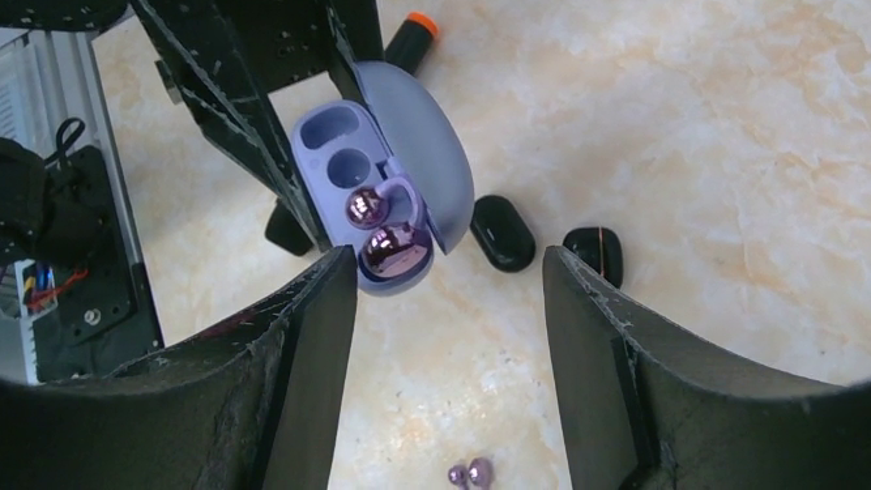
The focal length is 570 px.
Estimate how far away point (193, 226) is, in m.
0.528
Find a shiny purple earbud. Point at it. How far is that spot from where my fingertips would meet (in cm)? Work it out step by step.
Where the fingertips would meet: pixel (450, 258), depth ≈ 14.9 cm
Shiny purple earbud: pixel (397, 247), depth ≈ 15.8 cm
Forward = object depth - fingertip depth = 15.8 - 14.9 = 0.9 cm
Right of the fingertips ≈ -1.5 cm
Down from the fingertips ≈ -0.2 cm
Straight-line distance = √(forward² + right² + down²) = √(0.9² + (-1.5)² + (-0.2)²) = 1.8 cm
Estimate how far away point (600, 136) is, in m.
0.470
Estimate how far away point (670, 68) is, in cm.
47.7
